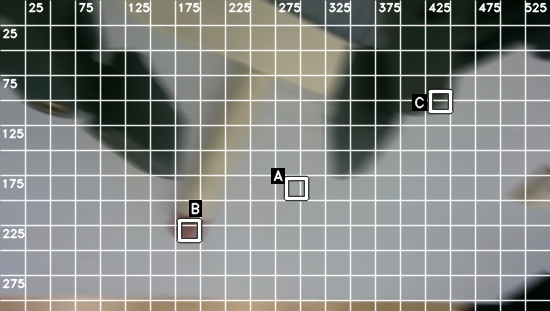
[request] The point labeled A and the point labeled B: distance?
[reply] 9.0 cm.
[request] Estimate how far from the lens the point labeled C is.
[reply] 7.0 cm.
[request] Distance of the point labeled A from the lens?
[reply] 23.7 cm.
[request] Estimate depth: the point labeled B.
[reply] 21.4 cm.
